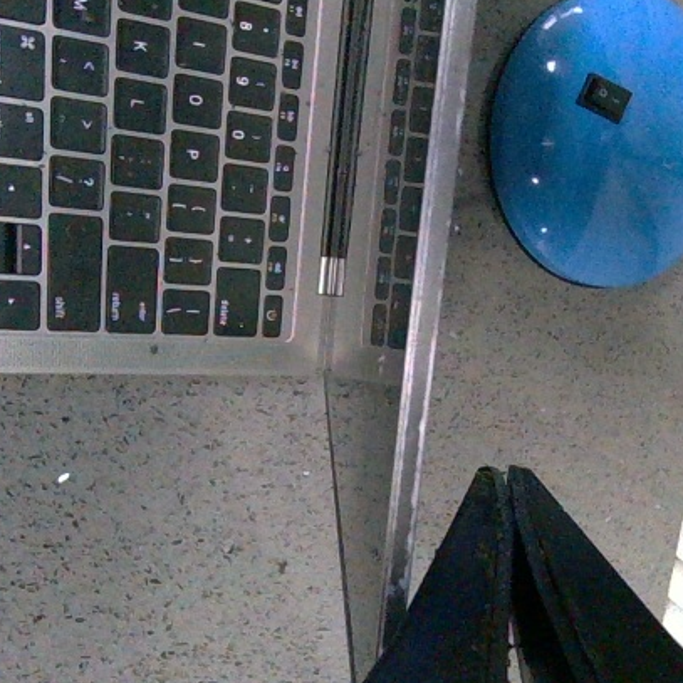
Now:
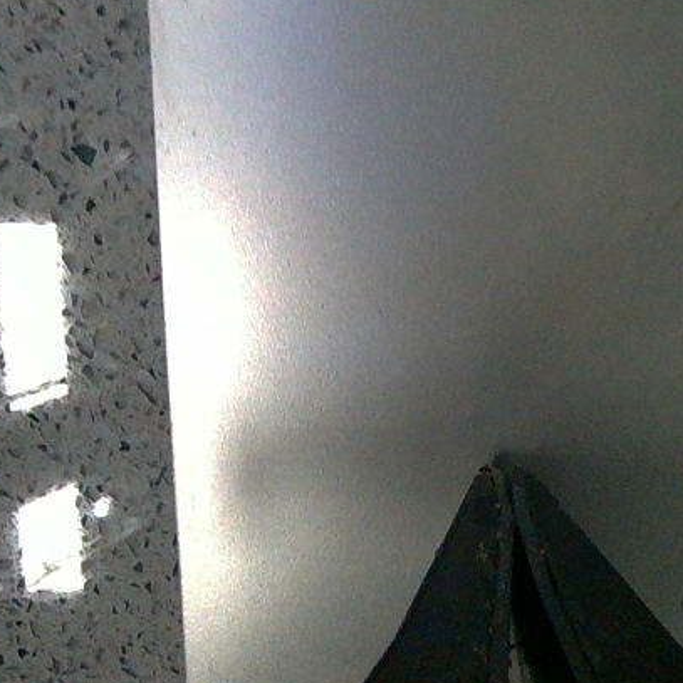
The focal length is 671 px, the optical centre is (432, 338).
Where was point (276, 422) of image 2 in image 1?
out of view
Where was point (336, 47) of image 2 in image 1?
out of view
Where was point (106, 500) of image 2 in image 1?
out of view
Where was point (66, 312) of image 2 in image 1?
out of view
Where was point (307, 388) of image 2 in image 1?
out of view
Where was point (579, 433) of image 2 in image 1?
out of view
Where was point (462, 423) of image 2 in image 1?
out of view
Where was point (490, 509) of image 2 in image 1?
on the gripper
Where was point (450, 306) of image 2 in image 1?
out of view
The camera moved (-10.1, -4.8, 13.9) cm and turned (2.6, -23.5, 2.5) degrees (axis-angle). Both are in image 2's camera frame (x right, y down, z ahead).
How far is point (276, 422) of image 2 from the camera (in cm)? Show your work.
In image 1: out of view, so can't triangulate
Depth ≈ 10.6 cm
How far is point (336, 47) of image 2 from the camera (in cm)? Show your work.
In image 1: out of view, so can't triangulate
Depth ≈ 9.4 cm
